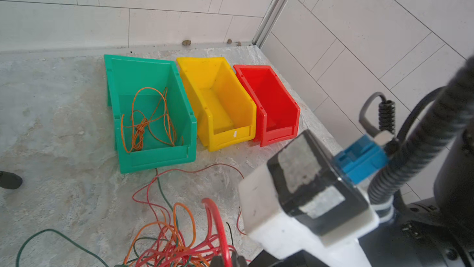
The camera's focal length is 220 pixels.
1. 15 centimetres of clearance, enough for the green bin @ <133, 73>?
Yep
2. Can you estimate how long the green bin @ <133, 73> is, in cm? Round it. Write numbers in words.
Eighteen centimetres
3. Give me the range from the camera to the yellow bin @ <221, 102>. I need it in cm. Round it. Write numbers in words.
Fifty-one centimetres
